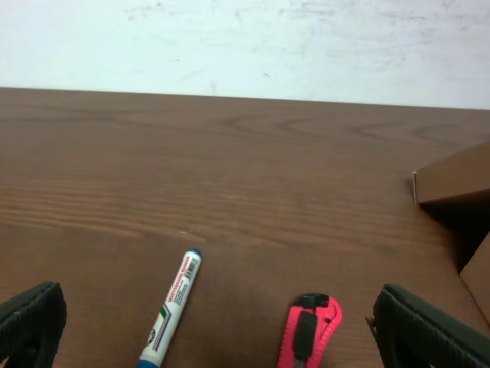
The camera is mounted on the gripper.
Looking at this frame, how far are the fingertips from the white marker (m)? Roughly is fine. Answer: The gap is 0.15 m.
Looking at this frame, how far are the fingertips from the red utility knife (m)? Roughly is fine. Answer: The gap is 0.18 m.
